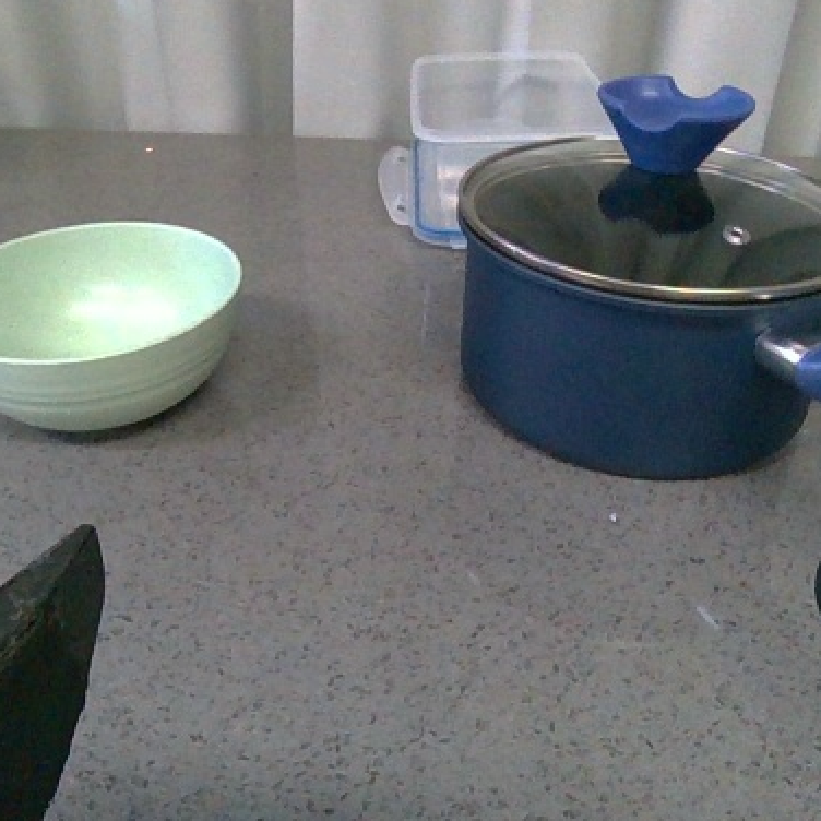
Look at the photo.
<question>How far ahead of your fingertips is the green bowl at pixel (x=81, y=328), counting only the way the gripper faces in inches? Number only.</question>
<answer>12.2</answer>
<question>Is the green bowl at pixel (x=81, y=328) located on the left relative to the gripper in this image?</question>
<answer>Yes.</answer>
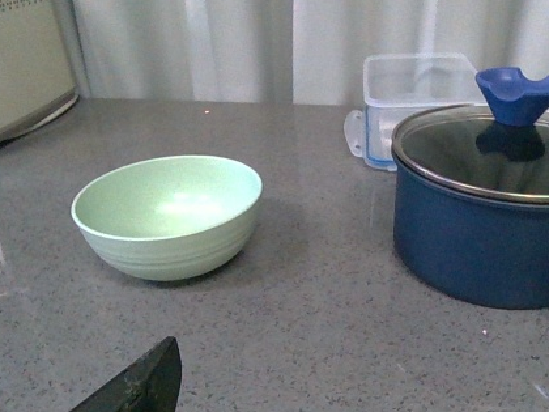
<question>How far ahead of your fingertips is the green bowl at pixel (x=165, y=219), counting only the way the gripper faces in inches? Number only.</question>
<answer>12.2</answer>
<question>Is the green bowl at pixel (x=165, y=219) located on the left relative to the gripper in this image?</question>
<answer>Yes.</answer>
